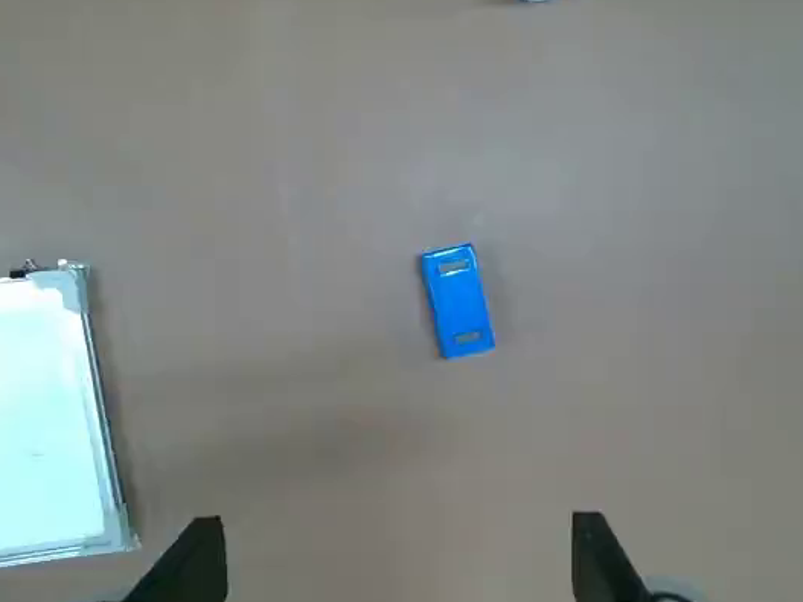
> What width must the gripper clear to close on the eraser at column 459, row 301?
Somewhere near 5.8cm.
> Along the viewing direction, how far away is the eraser at column 459, row 301?
About 58.7cm.
> What's the overall length of the eraser at column 459, row 301?
I make the eraser at column 459, row 301 about 11.0cm.
